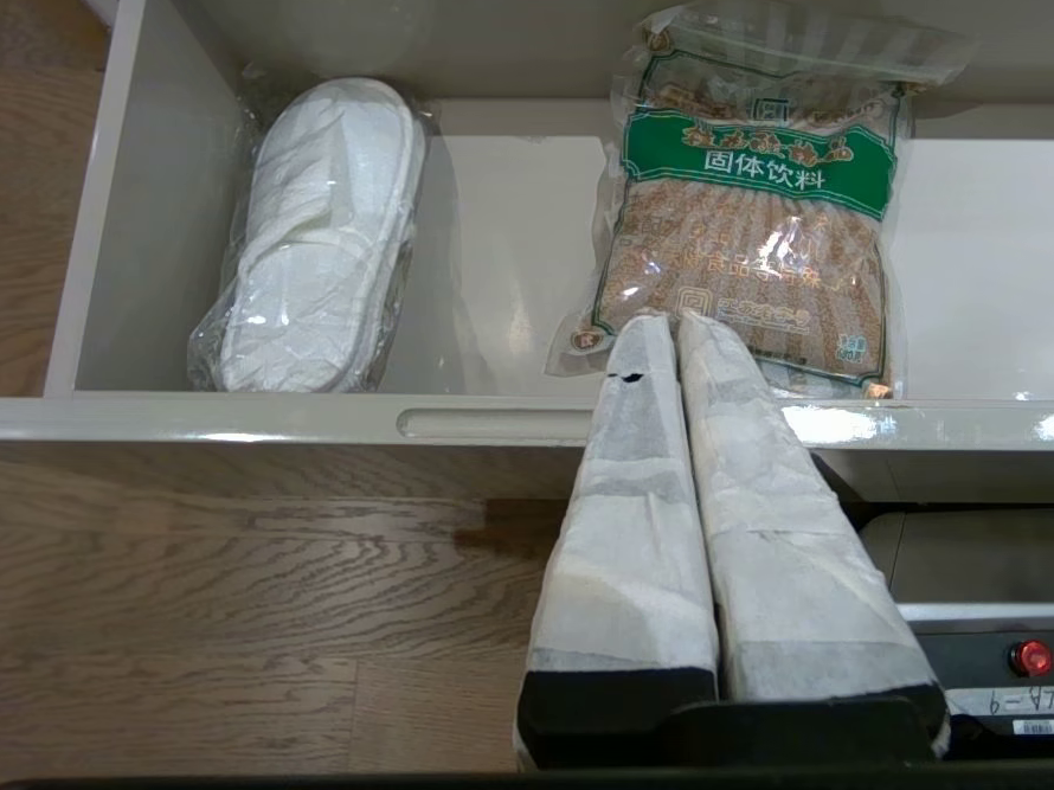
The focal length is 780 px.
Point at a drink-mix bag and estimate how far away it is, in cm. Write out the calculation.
Position in the image: (751, 239)
Opposite edges: (616, 164), (885, 214)
Apparent size = sqrt((885 - 616)**2 + (214 - 164)**2) = 274 px
True size ~ 19.0 cm
Distance from the camera = focal length * true size / apparent size = 780 * 19.0 / 274 = 54.1 cm
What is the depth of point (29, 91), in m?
1.056
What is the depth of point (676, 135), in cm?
54.7
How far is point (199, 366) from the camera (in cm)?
44.3
